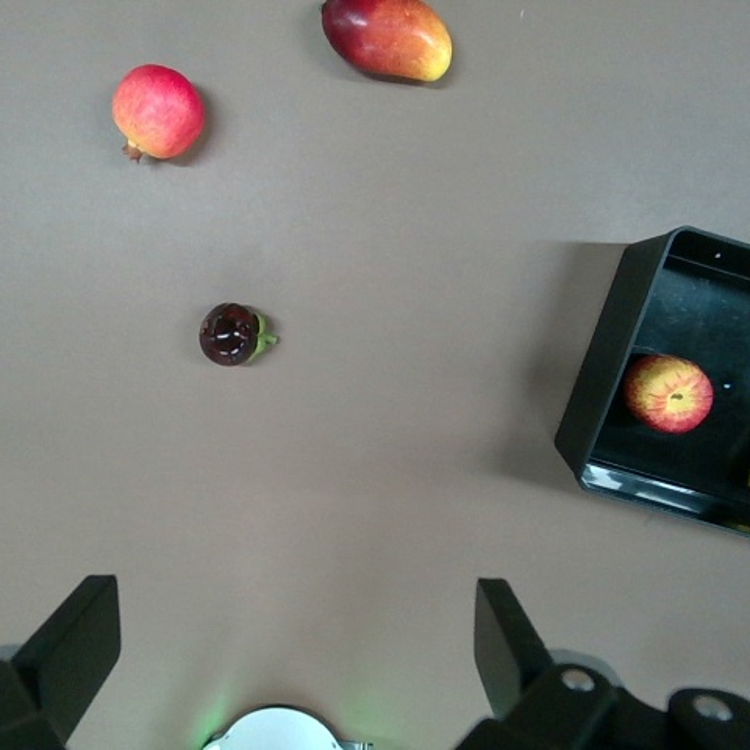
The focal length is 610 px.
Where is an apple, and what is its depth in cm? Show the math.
Position in the image: (667, 391)
Opposite edges: (655, 429), (679, 358)
Apparent span = √((679 − 655)² + (429 − 358)²) = 75 px
Real span ≈ 7.0 cm
Depth = focal length × real span / apparent span = 610 × 7.0 / 75 = 56.9 cm
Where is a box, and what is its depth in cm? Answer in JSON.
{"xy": [689, 292], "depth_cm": 60.5}
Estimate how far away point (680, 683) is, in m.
0.69
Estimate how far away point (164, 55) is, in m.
0.58
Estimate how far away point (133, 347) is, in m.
0.64
